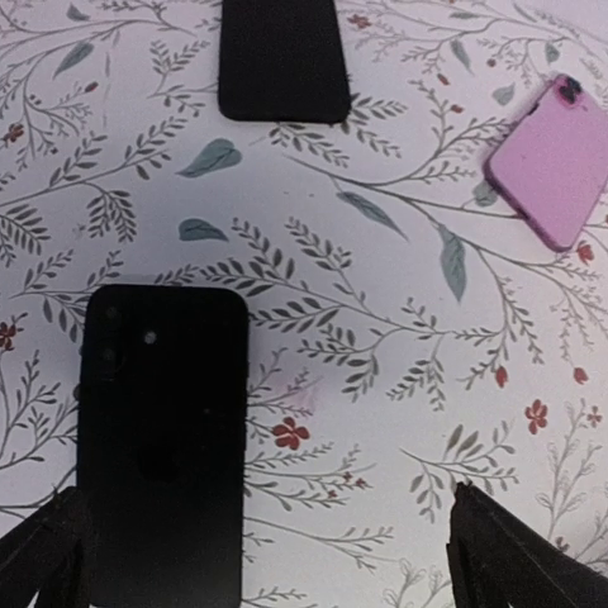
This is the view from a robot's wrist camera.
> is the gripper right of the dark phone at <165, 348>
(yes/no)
Yes
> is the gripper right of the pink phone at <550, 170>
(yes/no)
No
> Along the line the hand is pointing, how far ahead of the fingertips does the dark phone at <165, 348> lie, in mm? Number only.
87
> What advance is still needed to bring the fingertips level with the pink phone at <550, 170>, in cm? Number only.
16.4
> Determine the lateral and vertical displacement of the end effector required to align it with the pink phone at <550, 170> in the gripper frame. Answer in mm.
right by 167 / up by 64
